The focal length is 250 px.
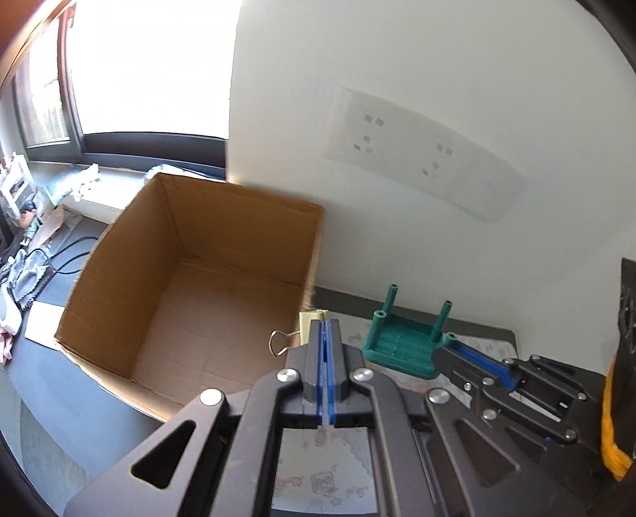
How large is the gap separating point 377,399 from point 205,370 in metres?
0.363

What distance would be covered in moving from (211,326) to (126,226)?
8.54 inches

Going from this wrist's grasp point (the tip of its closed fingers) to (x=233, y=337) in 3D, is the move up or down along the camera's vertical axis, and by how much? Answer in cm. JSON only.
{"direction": "down", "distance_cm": 9.0}

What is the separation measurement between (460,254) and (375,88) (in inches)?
11.86

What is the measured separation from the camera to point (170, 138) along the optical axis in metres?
0.419

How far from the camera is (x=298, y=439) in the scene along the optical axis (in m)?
0.313

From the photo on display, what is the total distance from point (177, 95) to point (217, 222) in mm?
314

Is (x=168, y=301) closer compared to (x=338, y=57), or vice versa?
(x=338, y=57)

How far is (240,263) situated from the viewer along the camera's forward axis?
1.450 feet

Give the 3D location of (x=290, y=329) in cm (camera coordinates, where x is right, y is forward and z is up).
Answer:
(-5.4, 40.9, -11.4)

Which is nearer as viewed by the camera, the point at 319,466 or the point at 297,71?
the point at 297,71

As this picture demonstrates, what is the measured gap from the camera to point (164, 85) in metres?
0.329

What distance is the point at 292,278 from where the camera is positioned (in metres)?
0.446

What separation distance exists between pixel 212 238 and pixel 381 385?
39.8 cm

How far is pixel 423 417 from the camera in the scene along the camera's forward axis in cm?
6.1

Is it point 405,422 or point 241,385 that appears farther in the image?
point 241,385

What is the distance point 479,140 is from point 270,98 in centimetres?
24.0

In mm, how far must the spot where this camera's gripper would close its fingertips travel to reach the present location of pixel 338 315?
333

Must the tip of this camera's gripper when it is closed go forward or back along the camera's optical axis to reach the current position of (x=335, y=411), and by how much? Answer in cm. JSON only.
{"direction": "back", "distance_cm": 6.3}

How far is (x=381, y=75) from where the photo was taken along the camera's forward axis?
183mm

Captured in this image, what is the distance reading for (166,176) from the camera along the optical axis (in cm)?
29.9

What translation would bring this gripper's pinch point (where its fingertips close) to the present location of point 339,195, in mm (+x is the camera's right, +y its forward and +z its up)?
(23, 186, 125)

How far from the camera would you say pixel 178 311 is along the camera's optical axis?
0.374 meters

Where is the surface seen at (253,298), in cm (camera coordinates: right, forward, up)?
(-12.4, 42.4, -6.4)

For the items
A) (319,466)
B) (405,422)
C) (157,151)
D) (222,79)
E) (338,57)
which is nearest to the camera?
(405,422)

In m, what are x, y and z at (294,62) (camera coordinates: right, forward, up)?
(-0.028, 0.183, 0.202)

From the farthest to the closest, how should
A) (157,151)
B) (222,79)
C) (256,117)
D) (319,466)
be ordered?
(157,151), (222,79), (319,466), (256,117)
